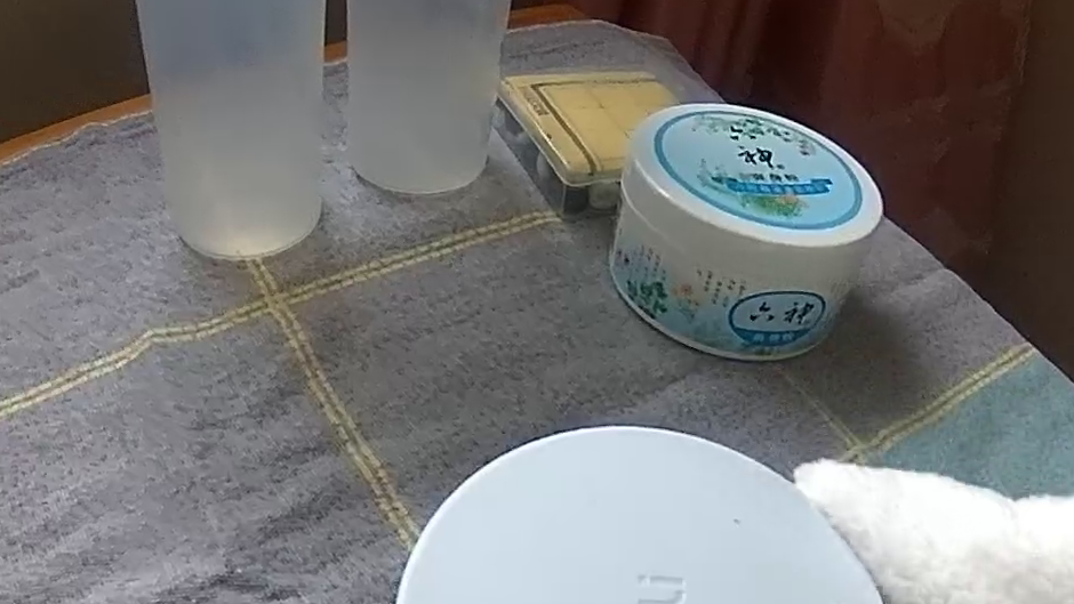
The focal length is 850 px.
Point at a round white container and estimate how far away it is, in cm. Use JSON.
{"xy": [748, 223], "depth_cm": 26.9}
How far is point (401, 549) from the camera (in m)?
0.24
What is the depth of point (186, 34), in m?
0.24
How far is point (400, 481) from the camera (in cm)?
25.5
